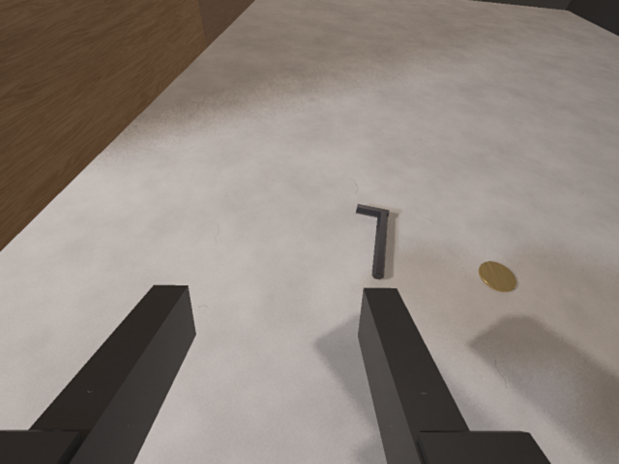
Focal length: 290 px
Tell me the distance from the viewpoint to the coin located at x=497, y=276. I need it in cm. 20.3cm.
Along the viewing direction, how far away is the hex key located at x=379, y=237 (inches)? 8.4in.
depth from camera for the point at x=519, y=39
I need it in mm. 621mm.
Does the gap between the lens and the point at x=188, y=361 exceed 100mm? Yes.
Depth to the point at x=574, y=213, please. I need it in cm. 25.7cm.
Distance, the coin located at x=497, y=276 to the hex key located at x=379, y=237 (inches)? 3.4in.
